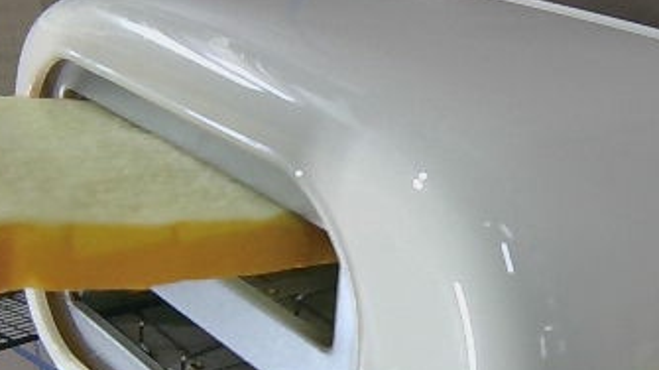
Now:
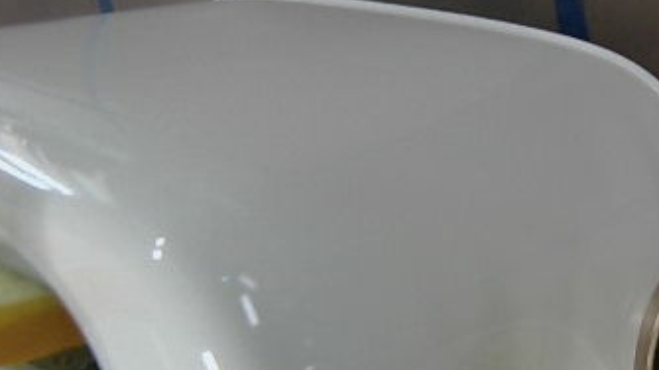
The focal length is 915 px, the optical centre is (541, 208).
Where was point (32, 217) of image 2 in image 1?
[306, 145]
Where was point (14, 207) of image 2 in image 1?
[289, 134]
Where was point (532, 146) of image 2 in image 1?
out of view
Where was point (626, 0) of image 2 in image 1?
out of view
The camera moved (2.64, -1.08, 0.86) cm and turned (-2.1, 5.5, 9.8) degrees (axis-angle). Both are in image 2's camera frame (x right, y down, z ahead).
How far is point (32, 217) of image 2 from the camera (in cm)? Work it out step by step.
Same point in image 1: (306, 145)
Lens distortion: small
Without the rotation = (306, 145) rotated by (2.1, -5.5, -9.8) degrees = (199, 159)
Parallax in x = 199 − 32 = 167 px
Pixels from centre = 199 − 541 = -342 px
Depth = (focal length × move right − pixels from centre × move ahead) ÷ parallax = (915 × 2.64 − (-342) × 0.86) ÷ 167 = (2415.6 − (-294.12)) ÷ 167 = 2709.72 ÷ 167 = 16.2 cm
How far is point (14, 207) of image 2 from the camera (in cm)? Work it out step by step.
Same point in image 1: (289, 134)
Lens distortion: small
Without the rotation = (289, 134) rotated by (2.1, -5.5, -9.8) degrees = (179, 151)
Parallax in x = 179 − 14 = 165 px
Pixels from centre = 179 − 541 = -362 px
Depth = (focal length × move right − pixels from centre × move ahead) ÷ parallax = (915 × 2.64 − (-362) × 0.86) ÷ 165 = (2415.6 − (-311.32)) ÷ 165 = 2726.92 ÷ 165 = 16.5 cm
